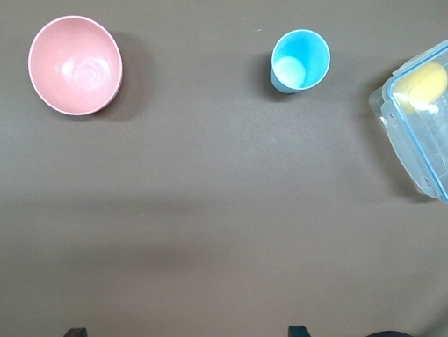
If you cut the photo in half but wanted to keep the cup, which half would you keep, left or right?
right
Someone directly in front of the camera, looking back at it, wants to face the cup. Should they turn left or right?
left
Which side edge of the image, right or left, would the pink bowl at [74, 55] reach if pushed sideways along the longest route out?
right
